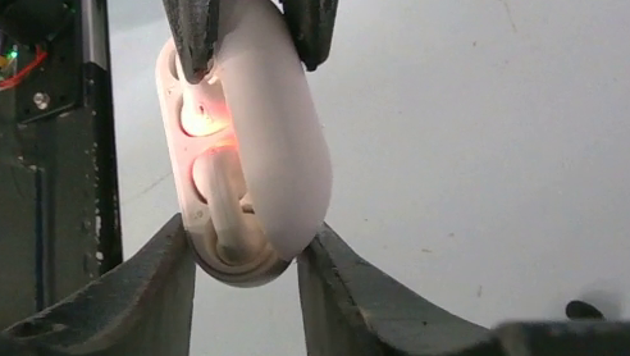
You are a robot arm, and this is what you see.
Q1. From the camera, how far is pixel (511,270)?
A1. That's 338mm.

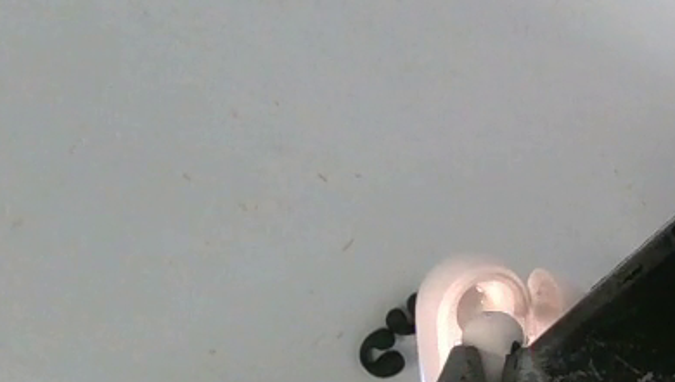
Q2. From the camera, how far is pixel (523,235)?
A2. That's 419mm.

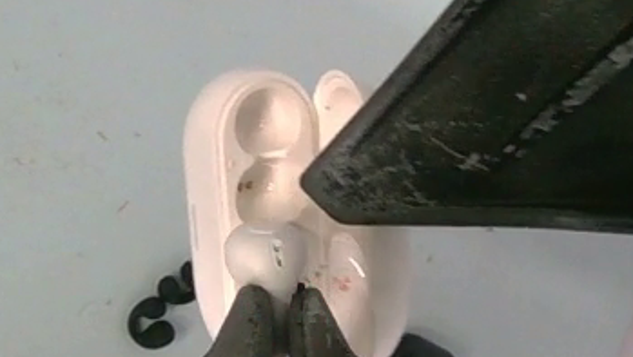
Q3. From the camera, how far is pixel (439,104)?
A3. That's 134mm.

